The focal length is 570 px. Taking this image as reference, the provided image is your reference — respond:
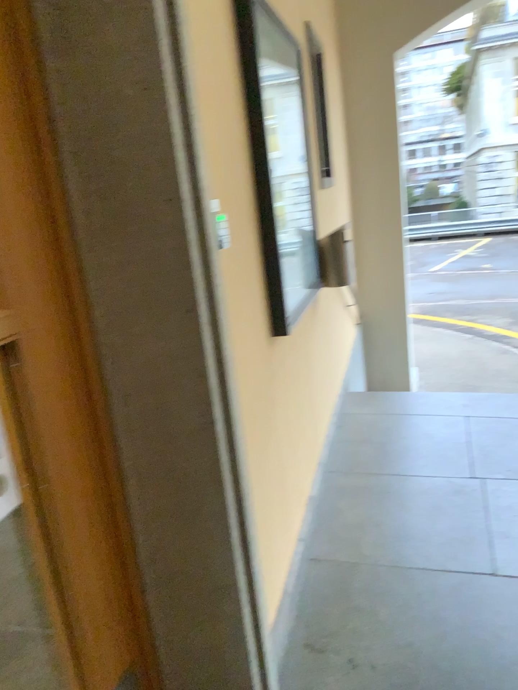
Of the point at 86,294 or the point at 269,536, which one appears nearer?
the point at 86,294

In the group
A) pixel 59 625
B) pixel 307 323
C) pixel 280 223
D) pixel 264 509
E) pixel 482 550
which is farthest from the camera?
pixel 307 323

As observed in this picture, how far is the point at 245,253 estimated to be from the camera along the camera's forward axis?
1664mm

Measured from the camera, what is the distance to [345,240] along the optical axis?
3.02m

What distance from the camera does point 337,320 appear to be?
130 inches

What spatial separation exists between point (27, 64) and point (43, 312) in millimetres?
463

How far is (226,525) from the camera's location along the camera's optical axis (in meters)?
1.36

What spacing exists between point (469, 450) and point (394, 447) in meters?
0.37

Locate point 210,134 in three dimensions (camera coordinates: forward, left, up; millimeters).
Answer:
(1328, 109, 469)

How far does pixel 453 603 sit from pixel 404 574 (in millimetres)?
202

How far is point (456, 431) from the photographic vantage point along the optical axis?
312 centimetres

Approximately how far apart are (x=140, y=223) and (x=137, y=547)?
77 centimetres

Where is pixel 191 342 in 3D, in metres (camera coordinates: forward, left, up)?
(1.25, 0.14, -0.01)

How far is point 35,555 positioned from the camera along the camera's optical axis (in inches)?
49.3

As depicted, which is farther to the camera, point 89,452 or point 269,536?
point 269,536

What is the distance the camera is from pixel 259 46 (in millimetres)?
1847

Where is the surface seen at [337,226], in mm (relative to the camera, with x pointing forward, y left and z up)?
(2971, -411, 574)

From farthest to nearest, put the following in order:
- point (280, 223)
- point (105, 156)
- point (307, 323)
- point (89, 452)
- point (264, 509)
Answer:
point (307, 323) > point (280, 223) > point (264, 509) > point (89, 452) > point (105, 156)

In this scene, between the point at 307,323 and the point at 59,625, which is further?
the point at 307,323

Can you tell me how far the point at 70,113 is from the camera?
3.70 feet

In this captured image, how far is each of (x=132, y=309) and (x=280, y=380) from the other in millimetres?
858

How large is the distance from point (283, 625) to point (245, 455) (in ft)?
2.36

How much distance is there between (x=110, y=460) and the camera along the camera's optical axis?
1311 millimetres
